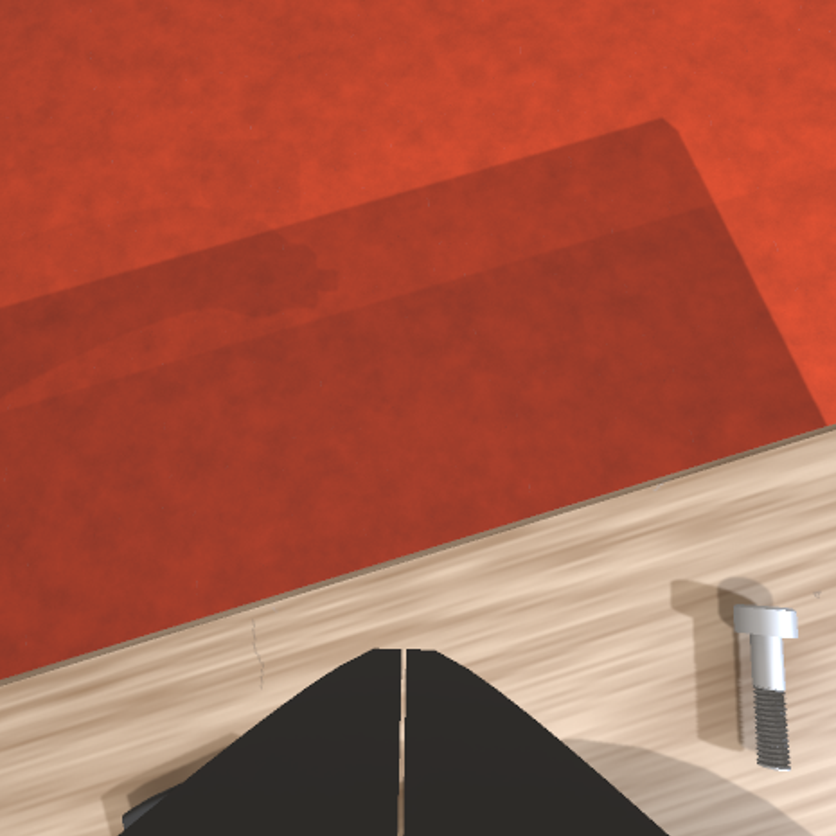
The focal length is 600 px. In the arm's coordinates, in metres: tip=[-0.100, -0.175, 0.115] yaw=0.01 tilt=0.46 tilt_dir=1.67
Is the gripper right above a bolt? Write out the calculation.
Bolt: pixel (768, 676)
Spot straight below the gripper: (417, 634)
Offset right in the image: about 0.094 m
Offset up in the image: about -0.008 m
Image right, in the arm's axes = (cos(yaw), sin(yaw)) = (cos(0.01), sin(0.01)) = (1.000, 0.010)
Image up, in the arm's axes = (-sin(yaw), cos(yaw)) = (-0.010, 1.000)
Move = offset right * image right + offset up * image up = 0.094 * (1.000, 0.010) + (-0.008) * (-0.010, 1.000) = (0.094, -0.007) m
New position = tip + move = (-0.100, -0.175) + (0.094, -0.007) = (-0.006, -0.182) m
Distance to move = sqrt(0.094^2 + (-0.007)^2) = 0.094 m
Lined up (within 0.02 m)? 0.094 >= 0.02, so no
